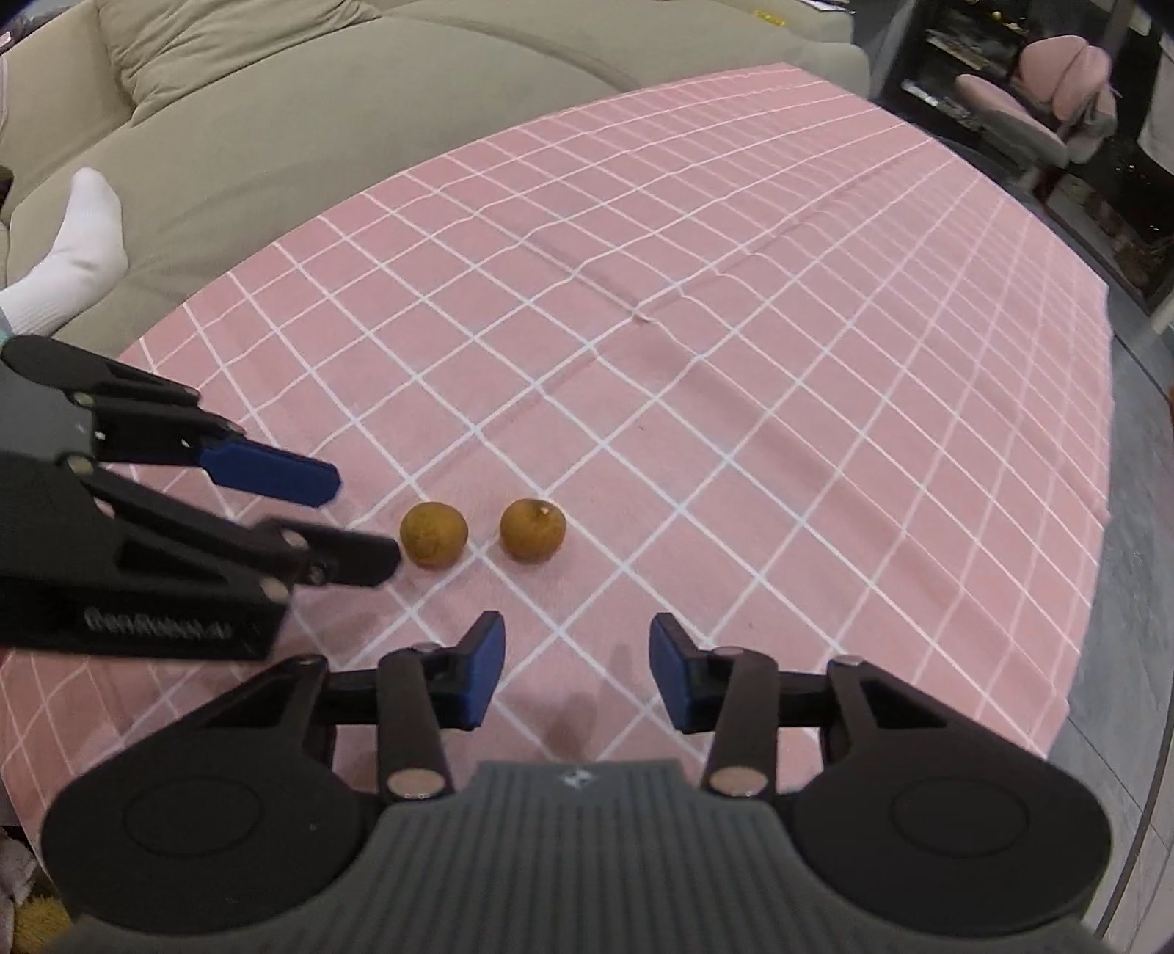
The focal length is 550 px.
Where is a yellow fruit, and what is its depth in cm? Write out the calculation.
Pixel: (434, 531)
Endpoints: (434, 502), (434, 569)
Apparent size = 569 - 502 = 67 px
Actual size: about 2.7 cm
Distance = focal length * actual size / apparent size = 550 * 2.7 / 67 = 22.2 cm
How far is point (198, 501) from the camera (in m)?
0.225
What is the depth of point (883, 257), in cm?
36.7
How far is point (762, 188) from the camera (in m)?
0.392
